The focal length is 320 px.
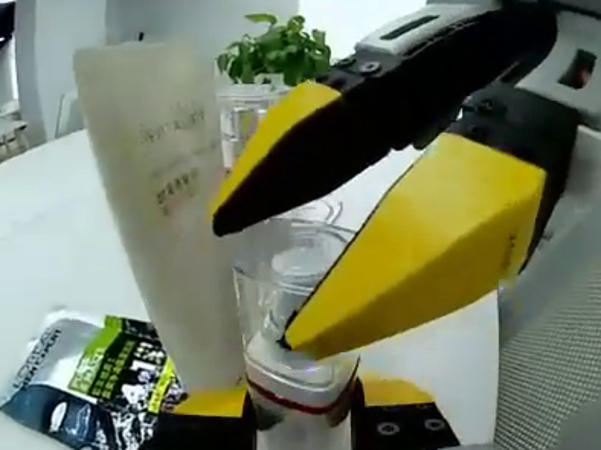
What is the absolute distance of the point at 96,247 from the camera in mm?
303

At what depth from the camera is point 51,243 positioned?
0.304 metres

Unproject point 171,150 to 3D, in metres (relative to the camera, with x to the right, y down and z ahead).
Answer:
(-0.038, -0.022, 0.089)

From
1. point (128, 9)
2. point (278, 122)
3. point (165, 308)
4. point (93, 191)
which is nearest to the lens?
point (278, 122)

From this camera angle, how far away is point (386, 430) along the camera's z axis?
71 millimetres

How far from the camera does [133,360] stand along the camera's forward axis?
0.185 meters

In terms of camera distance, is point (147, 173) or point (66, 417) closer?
point (147, 173)

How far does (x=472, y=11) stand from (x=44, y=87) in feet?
9.431

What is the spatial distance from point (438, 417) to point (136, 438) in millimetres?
162

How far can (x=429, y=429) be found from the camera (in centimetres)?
6.9

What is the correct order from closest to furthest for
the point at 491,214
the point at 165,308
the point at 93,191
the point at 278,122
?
the point at 491,214 → the point at 278,122 → the point at 165,308 → the point at 93,191

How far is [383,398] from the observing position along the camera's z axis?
86mm

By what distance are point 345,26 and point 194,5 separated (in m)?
1.455

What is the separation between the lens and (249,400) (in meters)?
0.094

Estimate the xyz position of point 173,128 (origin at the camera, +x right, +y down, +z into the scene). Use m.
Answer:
(-0.038, -0.029, 0.089)

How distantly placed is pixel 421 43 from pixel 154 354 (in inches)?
8.91

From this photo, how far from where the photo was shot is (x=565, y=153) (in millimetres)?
44

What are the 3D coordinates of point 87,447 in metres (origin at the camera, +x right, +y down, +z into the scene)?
(-0.124, 0.129, 0.123)

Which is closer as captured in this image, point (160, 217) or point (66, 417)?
point (160, 217)

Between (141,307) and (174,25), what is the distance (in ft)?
10.575

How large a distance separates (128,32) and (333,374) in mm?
3871

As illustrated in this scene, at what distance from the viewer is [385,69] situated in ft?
0.252

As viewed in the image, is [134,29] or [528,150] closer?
[528,150]
